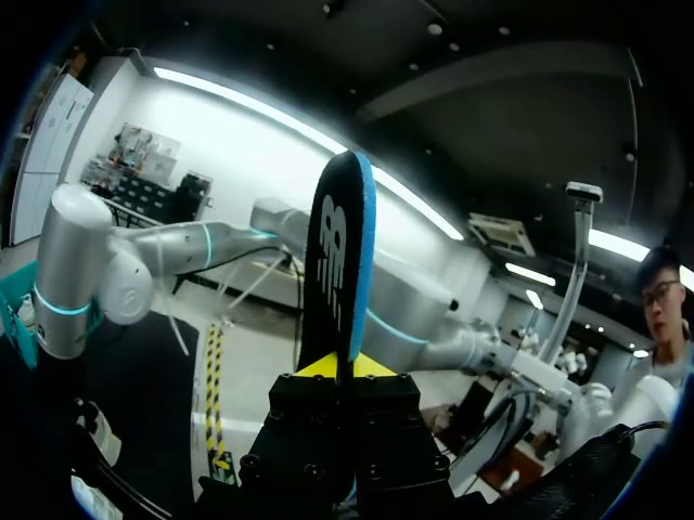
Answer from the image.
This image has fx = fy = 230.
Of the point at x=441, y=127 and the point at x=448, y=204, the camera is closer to the point at x=441, y=127.
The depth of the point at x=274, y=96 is 2.18 meters.
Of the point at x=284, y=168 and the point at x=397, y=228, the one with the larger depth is the point at x=397, y=228.
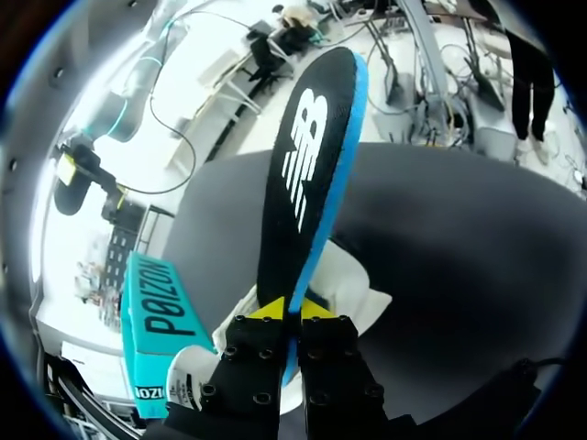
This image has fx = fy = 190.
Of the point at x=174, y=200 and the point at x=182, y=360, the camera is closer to the point at x=182, y=360.
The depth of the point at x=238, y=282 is 0.31 meters.
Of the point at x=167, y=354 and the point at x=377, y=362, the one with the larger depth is the point at x=167, y=354.
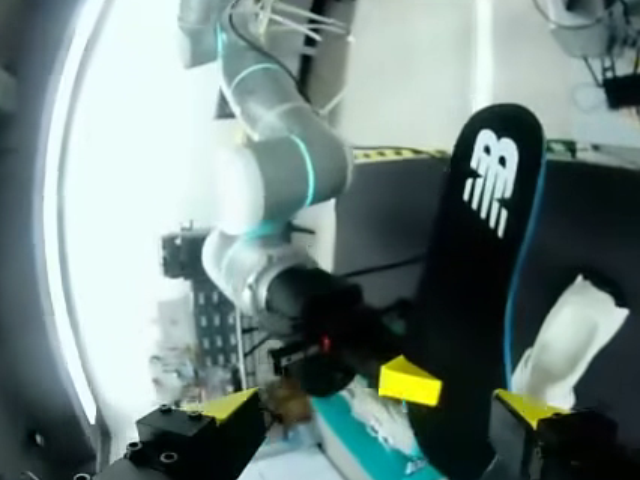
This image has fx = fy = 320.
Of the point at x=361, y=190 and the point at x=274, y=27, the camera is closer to the point at x=361, y=190.
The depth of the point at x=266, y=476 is 2.56 meters.
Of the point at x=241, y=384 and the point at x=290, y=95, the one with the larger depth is the point at x=241, y=384.
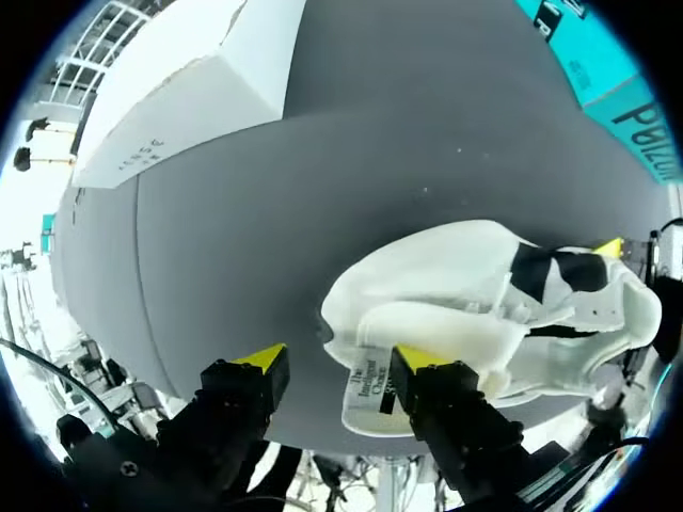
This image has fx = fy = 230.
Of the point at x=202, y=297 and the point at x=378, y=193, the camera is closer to the point at x=378, y=193.
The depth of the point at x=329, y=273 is 0.18 meters.
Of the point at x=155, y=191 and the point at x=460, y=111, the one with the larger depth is the point at x=155, y=191.
